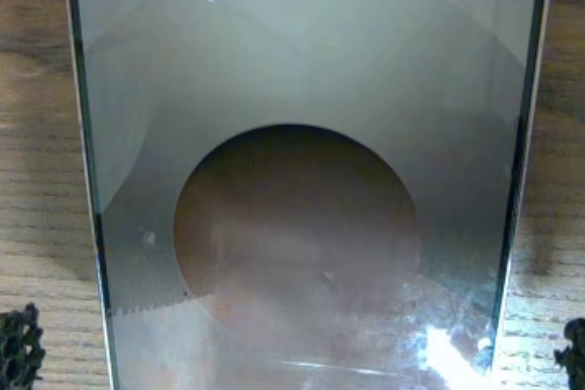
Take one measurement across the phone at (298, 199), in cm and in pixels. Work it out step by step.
True size: about 7.6 cm
Edges: (90, 198), (517, 202)
Size in the image = sqrt((517 - 90)^2 + (202 - 198)^2) = 427 px
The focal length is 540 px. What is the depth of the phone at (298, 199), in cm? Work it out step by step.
Distance from the camera = focal length * true size / size in the image = 540 * 7.6 / 427 = 9.6 cm
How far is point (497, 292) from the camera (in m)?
0.099
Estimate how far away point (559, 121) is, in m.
0.099
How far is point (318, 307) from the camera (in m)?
0.103
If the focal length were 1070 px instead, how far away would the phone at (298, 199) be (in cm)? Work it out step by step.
Distance from the camera = focal length * true size / size in the image = 1070 * 7.6 / 427 = 19.0 cm
